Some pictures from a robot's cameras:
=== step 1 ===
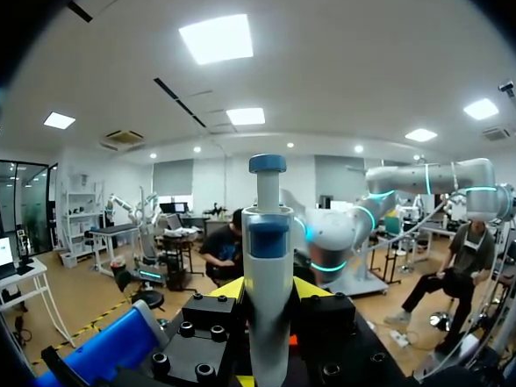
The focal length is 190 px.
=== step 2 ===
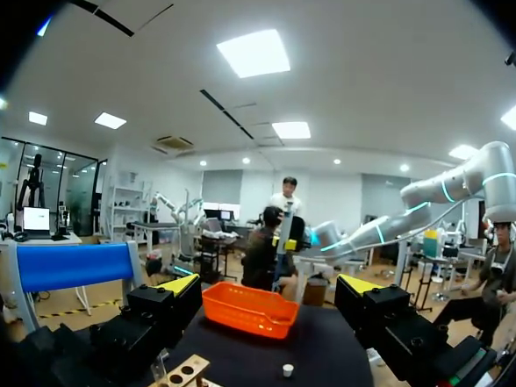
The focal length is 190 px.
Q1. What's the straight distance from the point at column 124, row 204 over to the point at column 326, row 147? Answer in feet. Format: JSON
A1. {"estimate_ft": 16.0}

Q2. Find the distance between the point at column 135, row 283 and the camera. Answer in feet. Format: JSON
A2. {"estimate_ft": 0.9}

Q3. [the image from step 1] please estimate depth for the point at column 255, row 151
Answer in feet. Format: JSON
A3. {"estimate_ft": 16.7}

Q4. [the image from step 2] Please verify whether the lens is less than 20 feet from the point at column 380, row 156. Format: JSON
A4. {"estimate": true}

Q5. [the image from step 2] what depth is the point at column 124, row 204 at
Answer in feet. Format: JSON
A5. {"estimate_ft": 12.3}

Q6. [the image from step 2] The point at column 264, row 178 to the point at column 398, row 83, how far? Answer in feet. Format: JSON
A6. {"estimate_ft": 15.4}

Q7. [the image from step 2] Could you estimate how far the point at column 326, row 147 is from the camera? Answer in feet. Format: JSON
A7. {"estimate_ft": 12.0}

